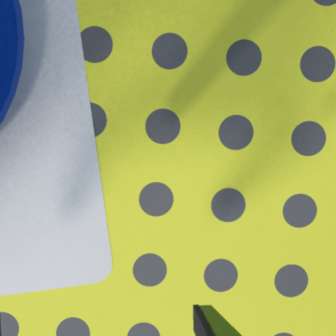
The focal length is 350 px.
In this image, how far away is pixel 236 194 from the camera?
8.53 inches

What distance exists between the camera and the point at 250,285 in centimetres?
22.2

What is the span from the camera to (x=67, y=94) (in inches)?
7.77

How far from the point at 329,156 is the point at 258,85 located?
6.0 centimetres

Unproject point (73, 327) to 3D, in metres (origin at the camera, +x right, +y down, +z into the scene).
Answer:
(-0.057, 0.098, 0.209)

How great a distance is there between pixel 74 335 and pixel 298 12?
0.232 meters

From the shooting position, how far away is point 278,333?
8.94 inches

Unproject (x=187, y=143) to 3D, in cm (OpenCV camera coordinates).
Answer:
(1.1, -1.5, 21.0)

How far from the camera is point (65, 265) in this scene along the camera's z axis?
20.5cm

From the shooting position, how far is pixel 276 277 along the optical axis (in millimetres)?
224

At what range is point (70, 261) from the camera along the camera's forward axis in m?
0.205

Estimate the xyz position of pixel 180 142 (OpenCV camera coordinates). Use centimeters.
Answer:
(0.7, -1.5, 20.9)

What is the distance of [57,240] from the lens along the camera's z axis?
203 mm

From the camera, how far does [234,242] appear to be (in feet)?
0.717
